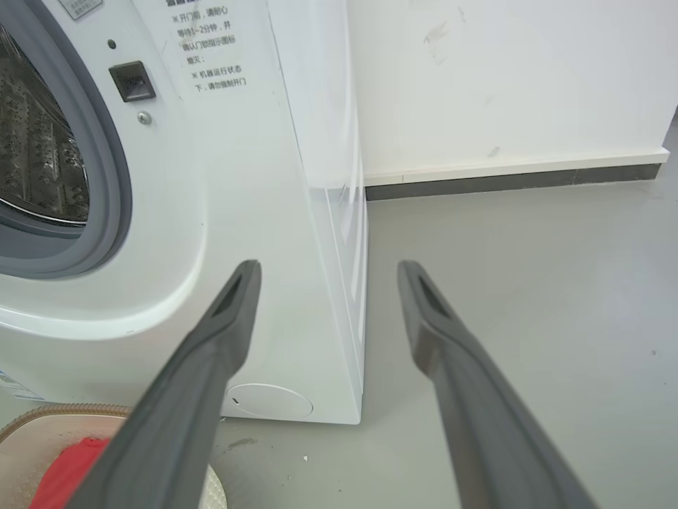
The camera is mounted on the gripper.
(1) What's the distance from my viewpoint to the point at (496, 323), in centimeters? Roughly is fine.
Solution: 62
(2) Depth to the point at (302, 167), please. Report lengths in centimeters. Roughly is fine.
Solution: 23
(3) How far is the point at (570, 435) from me, looking through this camera, in centimeters? Roughly is fine.
Solution: 47
(4) Is the point at (591, 225) or is the point at (325, 189) the farther one from the camera?
Solution: point at (591, 225)
(5) From where this photo was taken, how far away is the point at (647, 106), in centimeters? Roughly is fine.
Solution: 73
